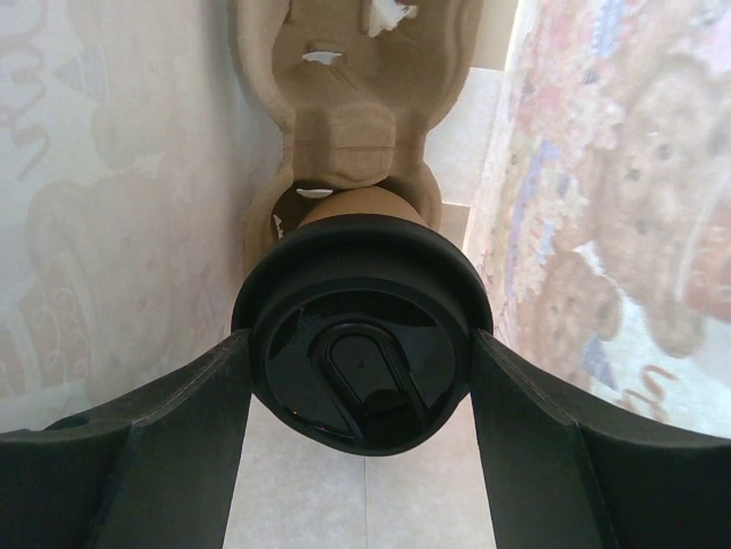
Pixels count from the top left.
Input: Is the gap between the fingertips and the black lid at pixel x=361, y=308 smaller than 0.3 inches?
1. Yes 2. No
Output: 2.
